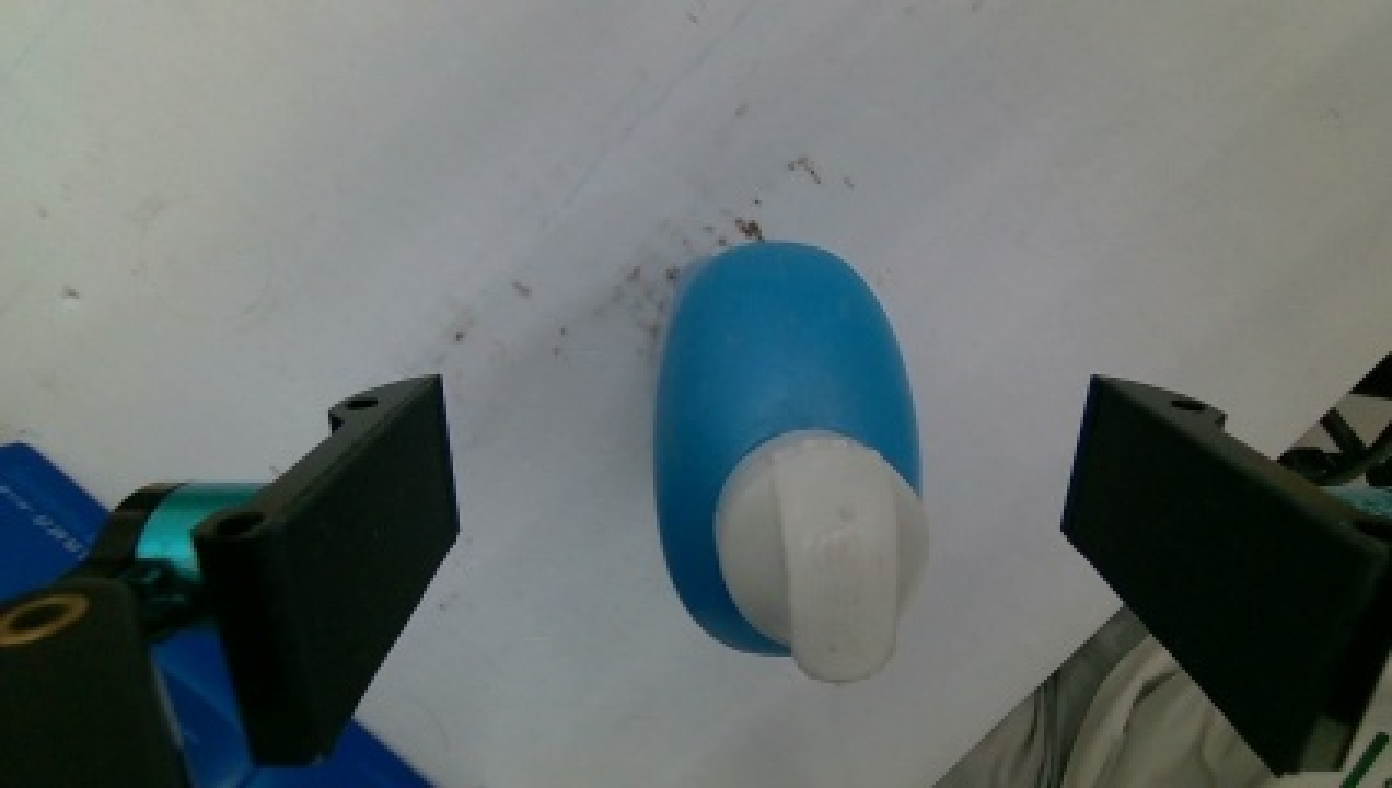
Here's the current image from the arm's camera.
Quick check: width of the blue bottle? ~5cm
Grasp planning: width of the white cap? ~3cm
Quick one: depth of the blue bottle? ~12cm
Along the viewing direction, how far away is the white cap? ~10cm
